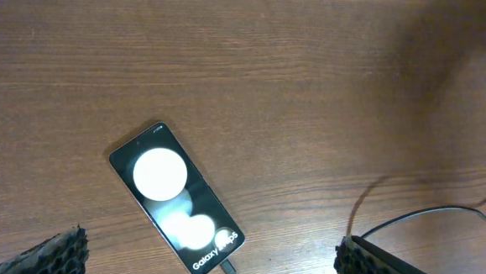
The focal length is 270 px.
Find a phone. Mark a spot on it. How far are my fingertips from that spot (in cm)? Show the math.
Where the fingertips would meet: at (215, 248), depth ≈ 9.5 cm
Phone: at (151, 162), depth ≈ 28.9 cm
Ahead = object depth - fingertip depth = 28.9 - 9.5 = 19.4 cm
Right of the fingertips ≈ -6.9 cm
Down from the fingertips ≈ -2.2 cm
Straight-line distance = sqrt(ahead^2 + right^2 + down^2) = sqrt(19.4^2 + (-6.9)^2 + (-2.2)^2) = 20.7 cm
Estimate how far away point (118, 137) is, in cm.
29.1
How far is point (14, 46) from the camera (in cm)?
27.6
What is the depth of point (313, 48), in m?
0.35
